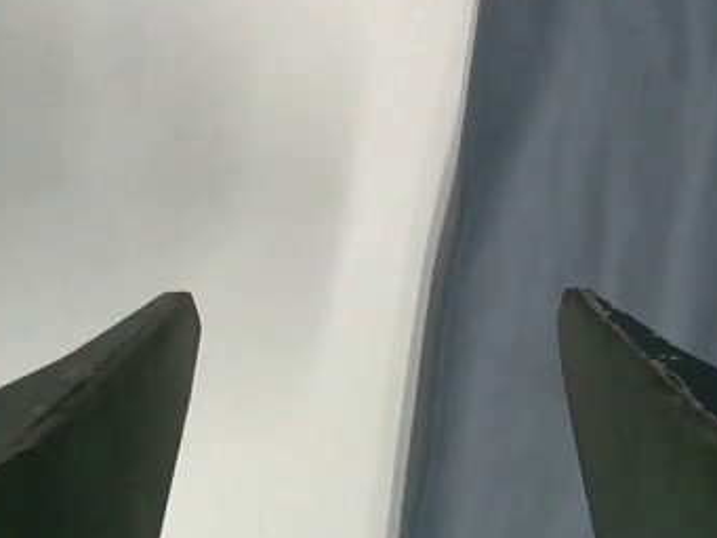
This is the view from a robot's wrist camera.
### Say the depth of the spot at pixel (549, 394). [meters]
0.257

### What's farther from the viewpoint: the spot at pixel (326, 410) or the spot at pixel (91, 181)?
spot at pixel (326, 410)

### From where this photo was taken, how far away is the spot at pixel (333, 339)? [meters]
0.213

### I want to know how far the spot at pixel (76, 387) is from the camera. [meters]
0.101

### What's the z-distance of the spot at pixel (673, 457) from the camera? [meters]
0.095

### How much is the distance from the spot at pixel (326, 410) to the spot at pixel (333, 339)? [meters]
0.019

